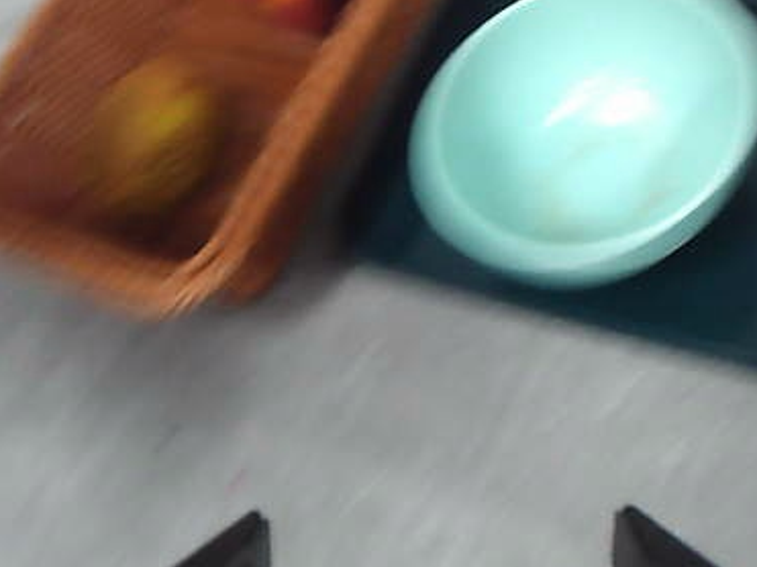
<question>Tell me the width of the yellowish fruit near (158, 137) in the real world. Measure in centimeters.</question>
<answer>Around 8 centimeters.</answer>
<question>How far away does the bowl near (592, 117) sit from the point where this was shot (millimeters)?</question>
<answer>Around 381 millimeters.</answer>
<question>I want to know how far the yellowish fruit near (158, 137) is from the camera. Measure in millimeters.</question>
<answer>Around 425 millimeters.</answer>
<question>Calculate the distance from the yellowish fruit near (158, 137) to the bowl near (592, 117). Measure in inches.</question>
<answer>Around 8 inches.</answer>
